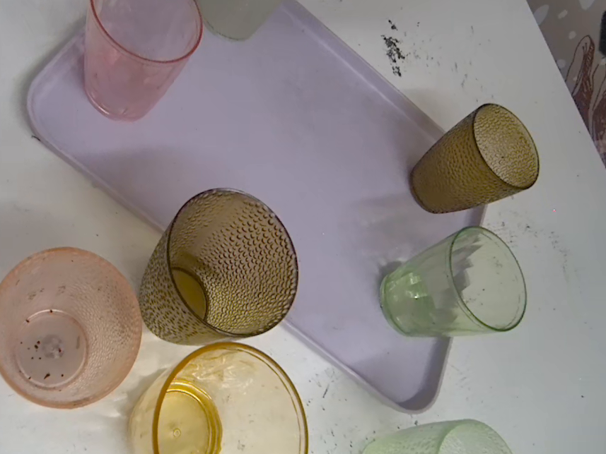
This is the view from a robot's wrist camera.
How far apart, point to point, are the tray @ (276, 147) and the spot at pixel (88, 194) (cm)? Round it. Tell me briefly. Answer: They're about 17 cm apart.
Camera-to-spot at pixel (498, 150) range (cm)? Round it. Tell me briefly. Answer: I'd say 49 cm.
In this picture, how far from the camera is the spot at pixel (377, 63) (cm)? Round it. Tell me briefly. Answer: Close to 54 cm.
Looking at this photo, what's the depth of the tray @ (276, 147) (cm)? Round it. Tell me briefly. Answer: 42 cm or so.
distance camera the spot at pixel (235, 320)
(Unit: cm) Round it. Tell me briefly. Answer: It's roughly 29 cm from the lens.
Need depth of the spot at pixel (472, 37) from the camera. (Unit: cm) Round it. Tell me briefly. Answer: Somewhere near 65 cm.
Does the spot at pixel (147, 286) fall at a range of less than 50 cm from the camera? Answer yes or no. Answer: yes
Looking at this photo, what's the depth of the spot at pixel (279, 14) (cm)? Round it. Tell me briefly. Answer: The spot at pixel (279, 14) sits about 48 cm away.
